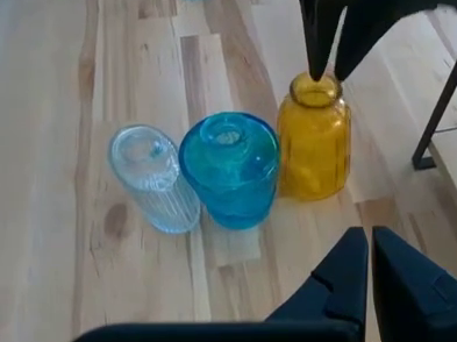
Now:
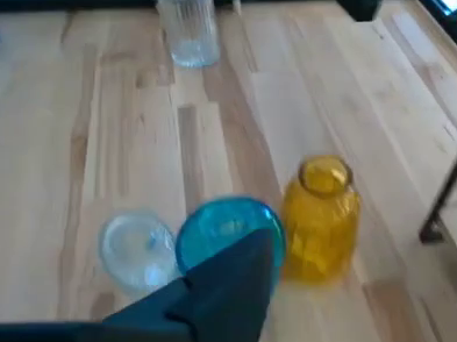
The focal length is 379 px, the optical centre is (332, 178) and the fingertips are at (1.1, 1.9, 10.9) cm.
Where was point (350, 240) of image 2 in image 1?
[342, 155]
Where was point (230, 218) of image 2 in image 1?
[229, 128]
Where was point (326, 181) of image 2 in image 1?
[317, 95]
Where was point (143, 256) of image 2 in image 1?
[150, 163]
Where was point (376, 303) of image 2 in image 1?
[367, 218]
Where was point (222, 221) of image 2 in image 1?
[221, 131]
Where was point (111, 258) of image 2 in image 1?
[120, 164]
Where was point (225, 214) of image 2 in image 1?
[224, 125]
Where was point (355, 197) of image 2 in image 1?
[345, 111]
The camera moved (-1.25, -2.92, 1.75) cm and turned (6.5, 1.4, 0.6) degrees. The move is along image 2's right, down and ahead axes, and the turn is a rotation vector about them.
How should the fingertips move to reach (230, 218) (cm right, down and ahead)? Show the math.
Same point in image 1: (229, 128)
Lens distortion: small
Corrected for the turn = (229, 128) rotated by (-6.5, -1.4, -0.6) degrees = (220, 172)
Disparity in y = 172 - 218 = -46 px
Pixels from centre = 172 - 178 = -6 px
Depth = (focal length * move down - pixels from centre * move ahead) / disparity = (379 * (-2.92) - (-6) * 1.75) / (-46) = (-1106.68 - (-10.5)) / (-46) = -1096.18 / (-46) = 23.8 cm
Right of the camera = (x - centre x) * depth / focal length = (230 - 332) * 23.8 / 379 = -6.4 cm
Down from the camera = (y - centre y) * depth / focal length = (218 - 178) * 23.8 / 379 = 2.5 cm
Offset = (right, down, depth) - fingertips = (-6.4, 2.5, 23.8) - (1.1, 1.9, 10.9) = (-7.5, 0.6, 12.9) cm
Would the fingertips close on that exact spot? no
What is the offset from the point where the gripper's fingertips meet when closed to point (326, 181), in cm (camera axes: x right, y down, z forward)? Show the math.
Same point in image 1: (317, 95)
Lens distortion: small
Corrected for the turn = (317, 95) rotated by (-6.5, -1.4, -0.6) degrees = (307, 139)
Disparity in y = 139 - 181 = -42 px
Pixels from centre = 139 - 178 = -39 px
Depth = (focal length * move down - pixels from centre * move ahead) / disparity = (379 * (-2.92) - (-39) * 1.75) / (-42) = (-1106.68 - (-68.25)) / (-42) = -1038.43 / (-42) = 24.7 cm
Right of the camera = (x - centre x) * depth / focal length = (326 - 332) * 24.7 / 379 = -0.4 cm
Down from the camera = (y - centre y) * depth / focal length = (181 - 178) * 24.7 / 379 = 0.2 cm
Offset = (right, down, depth) - fingertips = (-0.4, 0.2, 24.7) - (1.1, 1.9, 10.9) = (-1.5, -1.7, 13.8) cm
Would the fingertips close on that exact spot? no
